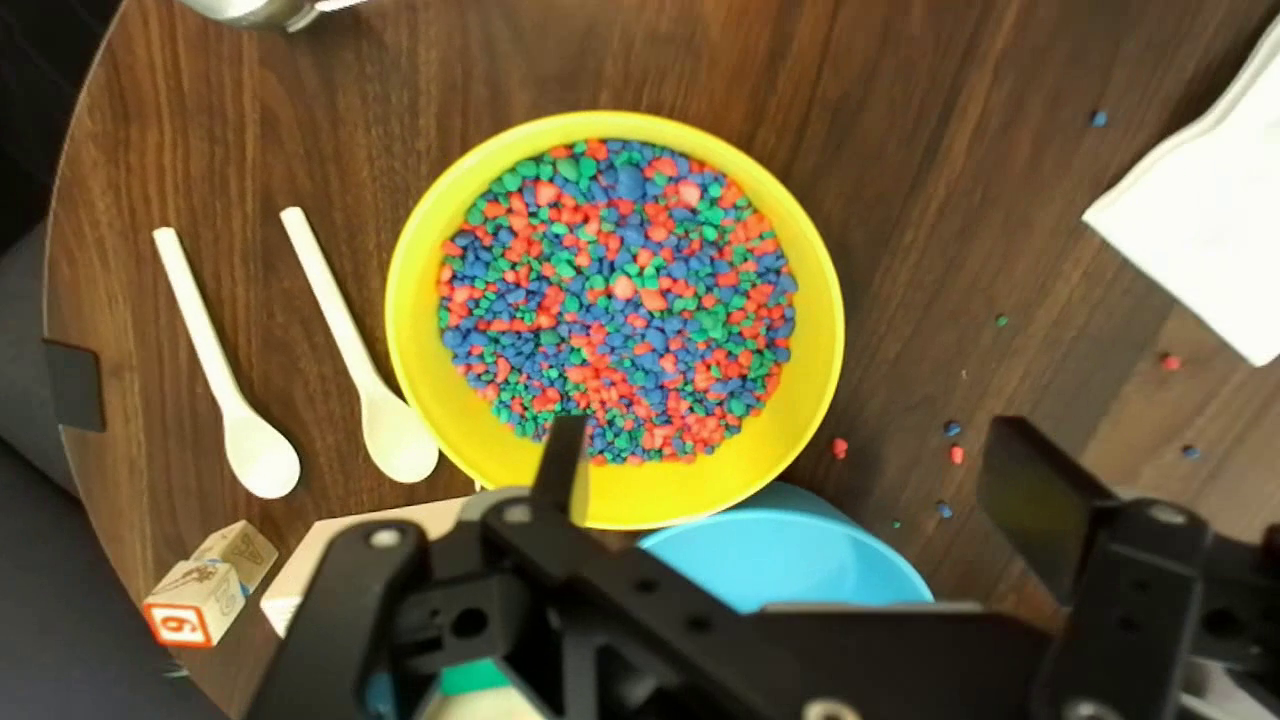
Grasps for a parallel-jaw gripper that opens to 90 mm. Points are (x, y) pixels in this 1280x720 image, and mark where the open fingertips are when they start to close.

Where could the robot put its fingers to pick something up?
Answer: [[154, 556], [261, 615]]

